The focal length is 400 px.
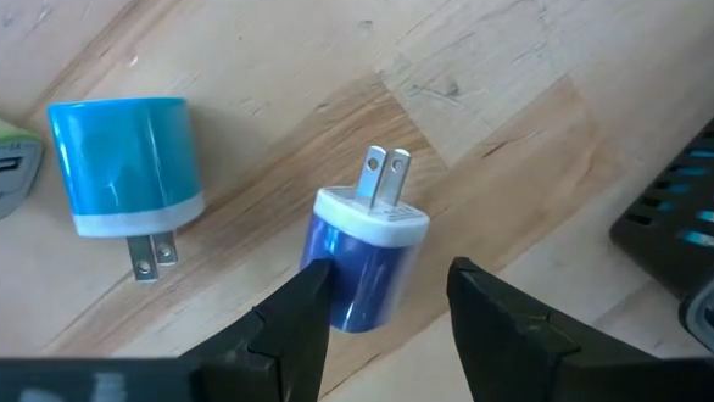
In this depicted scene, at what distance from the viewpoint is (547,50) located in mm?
124

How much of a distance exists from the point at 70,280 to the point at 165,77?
0.076m

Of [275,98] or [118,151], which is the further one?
[275,98]

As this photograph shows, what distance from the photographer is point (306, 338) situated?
73 mm

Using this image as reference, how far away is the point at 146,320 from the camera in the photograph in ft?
0.451

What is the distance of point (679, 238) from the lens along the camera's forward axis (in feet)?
0.354

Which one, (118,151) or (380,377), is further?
(380,377)

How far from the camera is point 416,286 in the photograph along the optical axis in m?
0.142

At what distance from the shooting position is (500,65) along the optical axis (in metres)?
0.124

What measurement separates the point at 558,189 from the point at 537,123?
0.98 inches

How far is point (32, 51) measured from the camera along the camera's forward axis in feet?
0.368

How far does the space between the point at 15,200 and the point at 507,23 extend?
0.515ft

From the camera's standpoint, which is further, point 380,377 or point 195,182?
point 380,377

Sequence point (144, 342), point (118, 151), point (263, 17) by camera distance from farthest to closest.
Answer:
point (144, 342) → point (263, 17) → point (118, 151)

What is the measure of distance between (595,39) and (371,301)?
0.353 ft

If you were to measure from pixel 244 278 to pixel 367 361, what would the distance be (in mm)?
56

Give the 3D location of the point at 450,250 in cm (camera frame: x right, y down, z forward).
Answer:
(3.3, 1.7, 14.0)

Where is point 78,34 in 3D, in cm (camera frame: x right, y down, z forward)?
(-8.0, -4.8, 11.2)

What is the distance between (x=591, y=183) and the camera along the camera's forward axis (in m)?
0.137

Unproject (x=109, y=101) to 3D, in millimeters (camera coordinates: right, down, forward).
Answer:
(-59, -24, 93)

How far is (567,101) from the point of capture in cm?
12.9

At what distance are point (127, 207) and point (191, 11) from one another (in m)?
0.059

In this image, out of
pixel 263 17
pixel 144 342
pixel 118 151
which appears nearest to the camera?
pixel 118 151
